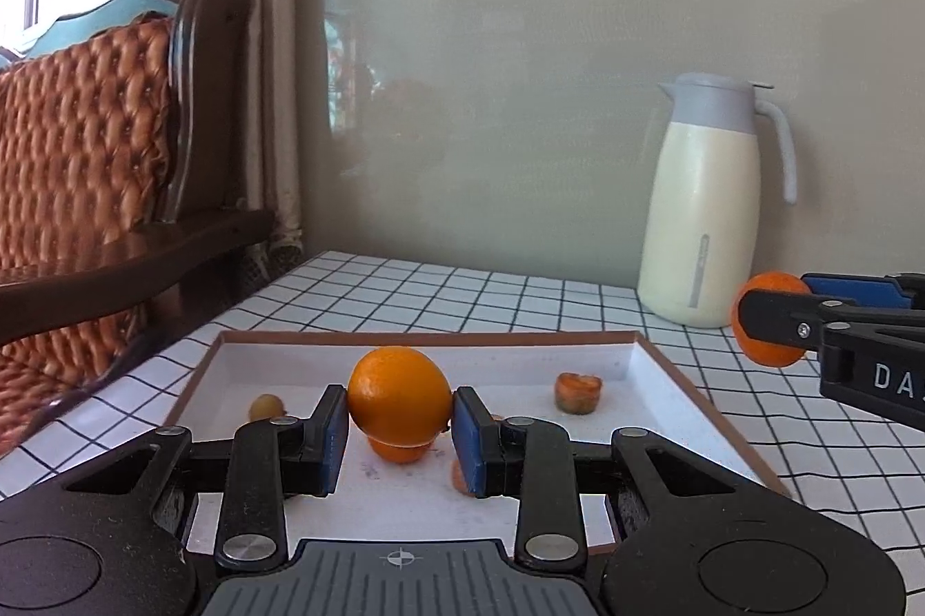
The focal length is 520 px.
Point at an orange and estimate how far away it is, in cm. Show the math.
Position in the image: (399, 397)
Edges: (399, 346), (399, 447)
Apparent size = 447 - 346 = 101 px
Physical size ≈ 2.9 cm
Depth = focal length × physical size / apparent size = 520 × 2.9 / 101 = 14.9 cm
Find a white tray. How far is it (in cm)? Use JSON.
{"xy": [380, 499], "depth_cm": 27.7}
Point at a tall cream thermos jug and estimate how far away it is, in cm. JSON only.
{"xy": [702, 223], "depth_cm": 46.7}
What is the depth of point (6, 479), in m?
0.248
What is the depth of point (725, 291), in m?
0.477
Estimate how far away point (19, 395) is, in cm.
59.2
